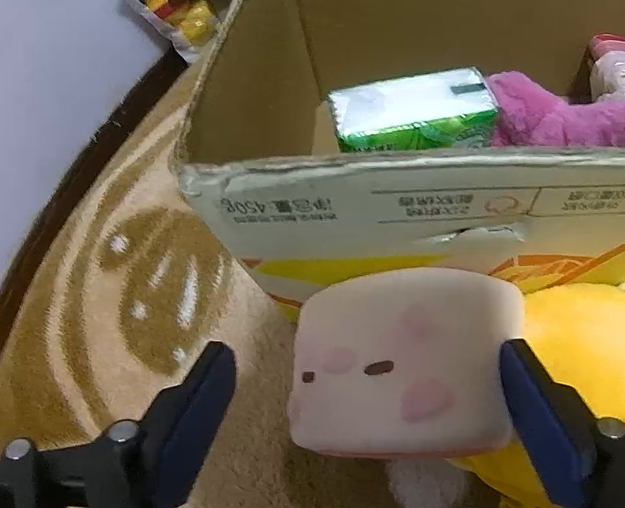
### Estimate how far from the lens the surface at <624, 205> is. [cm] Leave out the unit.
7.6

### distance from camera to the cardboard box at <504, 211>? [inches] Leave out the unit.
3.3

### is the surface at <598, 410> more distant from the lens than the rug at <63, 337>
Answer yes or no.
no

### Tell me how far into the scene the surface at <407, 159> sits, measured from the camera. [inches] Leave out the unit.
2.8

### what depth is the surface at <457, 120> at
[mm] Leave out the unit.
115

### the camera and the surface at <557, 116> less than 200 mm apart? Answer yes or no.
yes

